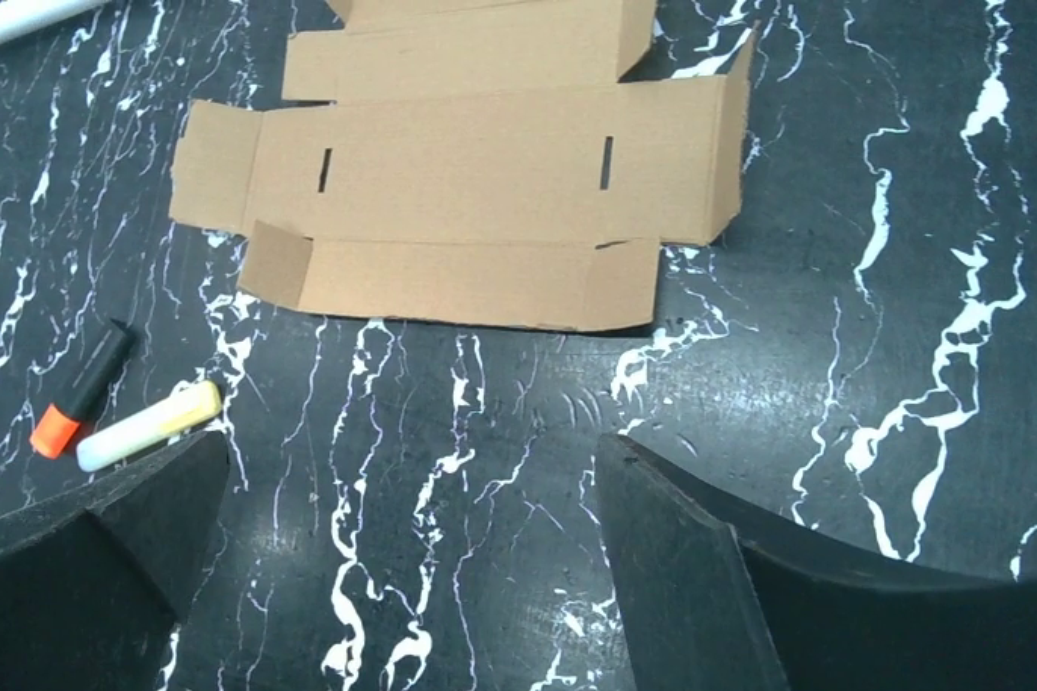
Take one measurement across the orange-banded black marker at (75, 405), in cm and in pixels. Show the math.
Real size ≈ 10.8 cm
Opposite edges: (41, 454), (128, 331)
Size in the image = √((128 − 41)² + (454 − 331)²) = 151 px
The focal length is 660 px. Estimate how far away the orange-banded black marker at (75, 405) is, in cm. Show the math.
Distance from the camera = focal length × real size / size in the image = 660 × 10.8 / 151 = 47.2 cm
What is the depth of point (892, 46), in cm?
30.6
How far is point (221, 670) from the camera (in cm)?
39.5
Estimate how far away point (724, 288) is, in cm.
32.0
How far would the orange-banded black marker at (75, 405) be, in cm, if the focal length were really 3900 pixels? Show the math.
Distance from the camera = focal length × real size / size in the image = 3900 × 10.8 / 151 = 278.9 cm
